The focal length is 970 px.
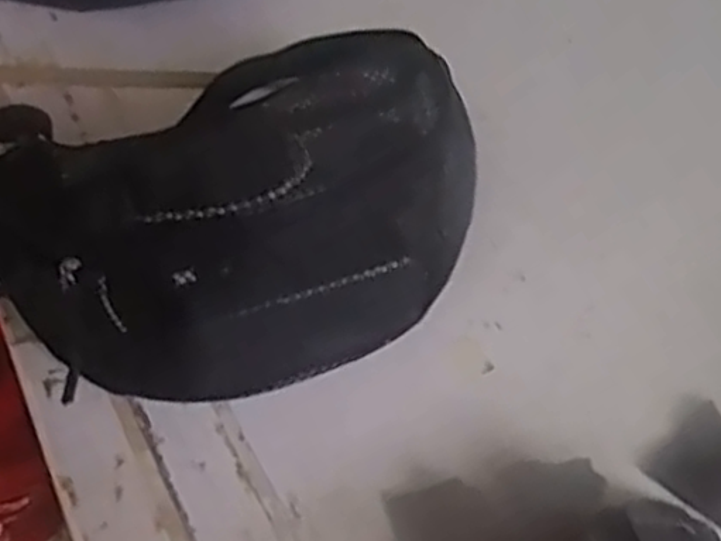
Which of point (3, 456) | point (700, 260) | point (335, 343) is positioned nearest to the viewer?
point (335, 343)

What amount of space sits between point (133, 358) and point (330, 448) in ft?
0.364

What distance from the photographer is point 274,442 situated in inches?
19.69

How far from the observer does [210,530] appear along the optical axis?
474 millimetres

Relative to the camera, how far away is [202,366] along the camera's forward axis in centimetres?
49.5

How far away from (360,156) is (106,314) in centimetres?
15.2

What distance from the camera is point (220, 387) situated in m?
0.505

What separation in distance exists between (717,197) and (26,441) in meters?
0.907

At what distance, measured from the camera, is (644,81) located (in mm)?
678

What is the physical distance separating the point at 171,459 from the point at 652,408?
24.9 cm

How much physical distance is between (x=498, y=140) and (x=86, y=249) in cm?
28.3

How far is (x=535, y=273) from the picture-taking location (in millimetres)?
562

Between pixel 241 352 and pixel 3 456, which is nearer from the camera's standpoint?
pixel 241 352

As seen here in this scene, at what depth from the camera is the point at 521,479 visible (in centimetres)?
47.4

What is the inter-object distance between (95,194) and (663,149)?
1.220 ft

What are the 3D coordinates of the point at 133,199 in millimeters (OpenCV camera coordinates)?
(-108, -34, 456)

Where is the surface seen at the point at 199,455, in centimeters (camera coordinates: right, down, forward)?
(-8.2, 9.5, 49.4)

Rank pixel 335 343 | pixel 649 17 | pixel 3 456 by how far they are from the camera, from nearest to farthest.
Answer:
1. pixel 335 343
2. pixel 649 17
3. pixel 3 456

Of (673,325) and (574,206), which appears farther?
(574,206)

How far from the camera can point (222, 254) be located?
45.4cm

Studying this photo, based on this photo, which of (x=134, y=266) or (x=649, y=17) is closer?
(x=134, y=266)

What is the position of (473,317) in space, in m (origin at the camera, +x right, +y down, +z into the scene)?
(0.063, 0.026, 0.541)

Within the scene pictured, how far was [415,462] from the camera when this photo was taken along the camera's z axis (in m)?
0.490
